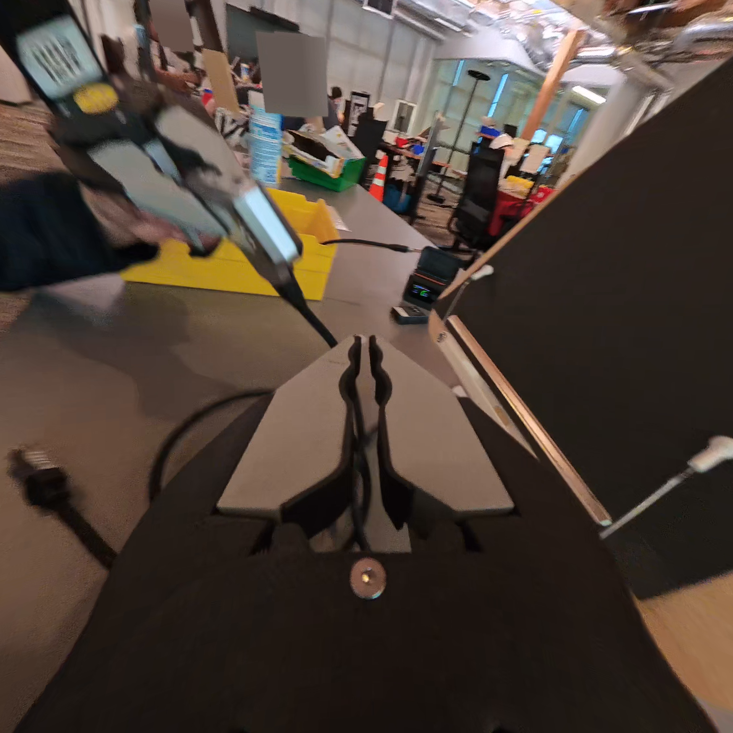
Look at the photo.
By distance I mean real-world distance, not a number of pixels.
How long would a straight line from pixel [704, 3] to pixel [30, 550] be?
7422 millimetres
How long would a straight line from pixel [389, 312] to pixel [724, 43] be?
6819 millimetres
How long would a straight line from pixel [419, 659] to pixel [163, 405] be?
306 millimetres
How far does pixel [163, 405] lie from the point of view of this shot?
280 millimetres
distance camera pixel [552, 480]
70 millimetres
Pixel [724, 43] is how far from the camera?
3848 millimetres
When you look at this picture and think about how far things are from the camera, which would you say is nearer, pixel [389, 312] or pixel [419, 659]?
pixel [419, 659]
